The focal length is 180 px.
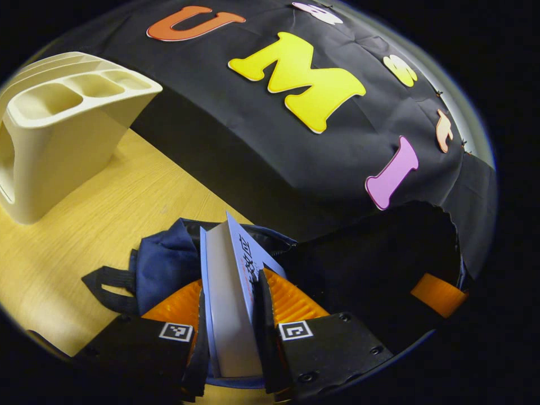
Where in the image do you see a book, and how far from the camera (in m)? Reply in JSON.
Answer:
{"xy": [226, 315], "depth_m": 0.087}

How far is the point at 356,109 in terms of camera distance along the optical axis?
0.43m

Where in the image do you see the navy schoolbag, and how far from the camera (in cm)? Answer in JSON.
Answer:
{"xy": [162, 261], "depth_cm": 16.9}

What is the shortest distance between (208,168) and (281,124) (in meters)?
0.24

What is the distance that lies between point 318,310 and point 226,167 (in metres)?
0.44

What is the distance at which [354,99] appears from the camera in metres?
0.42

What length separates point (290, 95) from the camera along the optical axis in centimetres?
40.3

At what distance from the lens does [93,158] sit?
5.56 inches

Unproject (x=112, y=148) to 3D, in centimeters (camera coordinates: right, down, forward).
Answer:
(-23.9, -10.1, 18.3)

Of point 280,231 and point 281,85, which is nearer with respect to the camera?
point 281,85

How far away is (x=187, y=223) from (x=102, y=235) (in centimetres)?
12.0

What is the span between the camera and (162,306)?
0.245ft

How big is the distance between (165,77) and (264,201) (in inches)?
20.17

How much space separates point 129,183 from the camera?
242 millimetres

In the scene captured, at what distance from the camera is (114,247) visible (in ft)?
0.48

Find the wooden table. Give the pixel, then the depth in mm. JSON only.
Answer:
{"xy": [100, 225], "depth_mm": 146}

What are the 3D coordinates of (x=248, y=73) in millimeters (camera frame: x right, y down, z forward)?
(-32, -395, 360)

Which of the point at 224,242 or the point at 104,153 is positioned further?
the point at 104,153

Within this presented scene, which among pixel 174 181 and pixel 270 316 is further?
pixel 174 181

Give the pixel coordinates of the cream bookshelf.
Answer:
(61, 135)

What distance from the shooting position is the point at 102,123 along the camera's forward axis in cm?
10.8
